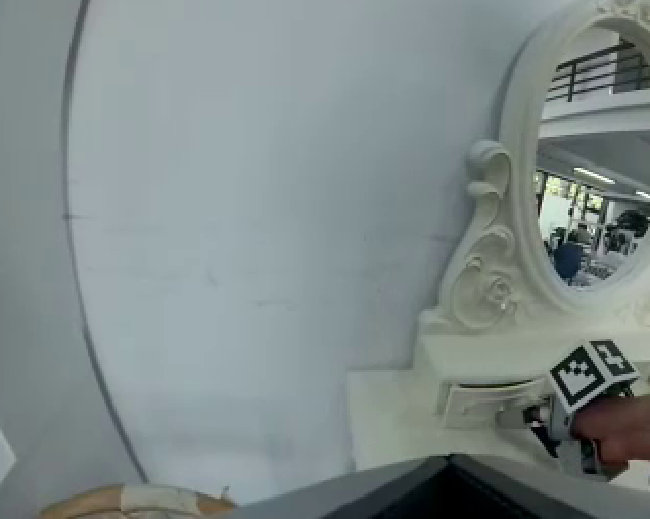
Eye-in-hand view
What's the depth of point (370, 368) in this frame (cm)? 55.3 centimeters
